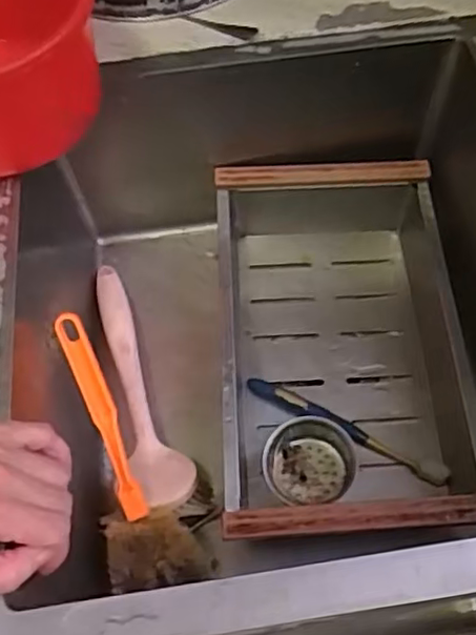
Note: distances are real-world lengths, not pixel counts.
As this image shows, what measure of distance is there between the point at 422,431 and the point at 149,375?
256mm

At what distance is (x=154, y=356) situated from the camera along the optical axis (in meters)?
0.630

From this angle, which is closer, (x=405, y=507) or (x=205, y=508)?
(x=405, y=507)

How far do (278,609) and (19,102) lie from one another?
326mm

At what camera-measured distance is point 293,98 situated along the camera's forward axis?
22.23 inches

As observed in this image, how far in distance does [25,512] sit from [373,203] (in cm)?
44.0

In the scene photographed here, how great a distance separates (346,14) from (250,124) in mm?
119

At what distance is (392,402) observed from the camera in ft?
1.897

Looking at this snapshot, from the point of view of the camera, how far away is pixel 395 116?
1.939ft

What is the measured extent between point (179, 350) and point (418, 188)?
0.897 ft

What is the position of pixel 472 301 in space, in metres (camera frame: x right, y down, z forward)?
(0.252, -0.017, 0.693)

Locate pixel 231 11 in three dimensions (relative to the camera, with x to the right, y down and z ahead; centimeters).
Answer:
(-0.5, -25.7, 55.5)

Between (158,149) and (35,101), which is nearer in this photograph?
(35,101)

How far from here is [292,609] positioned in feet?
1.079

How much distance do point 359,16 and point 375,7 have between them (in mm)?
20

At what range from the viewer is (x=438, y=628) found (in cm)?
45.6

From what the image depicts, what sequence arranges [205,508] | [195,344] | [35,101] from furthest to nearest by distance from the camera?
[195,344], [205,508], [35,101]

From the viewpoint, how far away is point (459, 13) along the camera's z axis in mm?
547

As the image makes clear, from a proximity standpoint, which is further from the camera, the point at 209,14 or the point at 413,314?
the point at 413,314

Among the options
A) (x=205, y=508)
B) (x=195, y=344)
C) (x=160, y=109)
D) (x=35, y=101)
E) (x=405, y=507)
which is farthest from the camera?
(x=195, y=344)

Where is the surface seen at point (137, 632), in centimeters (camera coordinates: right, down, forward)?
(-5.0, 15.8, 32.6)

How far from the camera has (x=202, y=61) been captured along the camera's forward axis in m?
0.535

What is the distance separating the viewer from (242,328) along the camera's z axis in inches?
24.31
